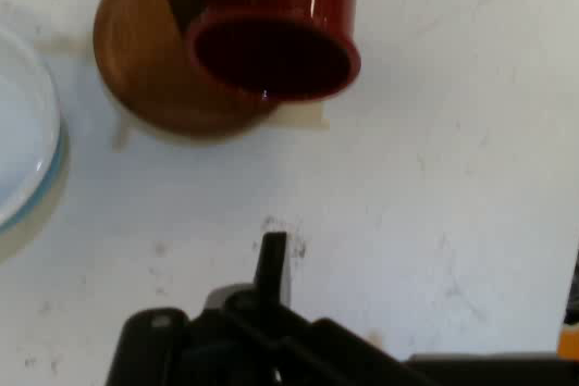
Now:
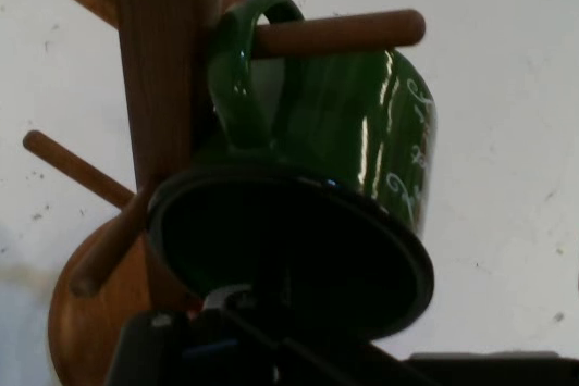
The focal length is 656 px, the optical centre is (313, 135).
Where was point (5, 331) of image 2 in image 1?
[67, 88]
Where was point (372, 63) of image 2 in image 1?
out of view
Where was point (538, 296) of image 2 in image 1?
out of view
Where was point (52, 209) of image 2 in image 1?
out of view
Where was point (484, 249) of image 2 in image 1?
out of view
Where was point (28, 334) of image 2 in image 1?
[87, 86]
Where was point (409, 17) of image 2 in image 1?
out of view
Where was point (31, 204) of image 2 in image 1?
out of view
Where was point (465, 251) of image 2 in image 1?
out of view
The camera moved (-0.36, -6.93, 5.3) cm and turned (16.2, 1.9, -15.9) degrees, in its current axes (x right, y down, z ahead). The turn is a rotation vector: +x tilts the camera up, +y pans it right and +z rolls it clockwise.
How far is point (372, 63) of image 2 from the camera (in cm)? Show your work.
Match in image 1: out of view, so can't triangulate
Depth by eye ≈ 20.7 cm
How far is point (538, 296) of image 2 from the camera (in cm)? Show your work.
Match in image 1: out of view, so can't triangulate
Depth by eye ≈ 45.1 cm
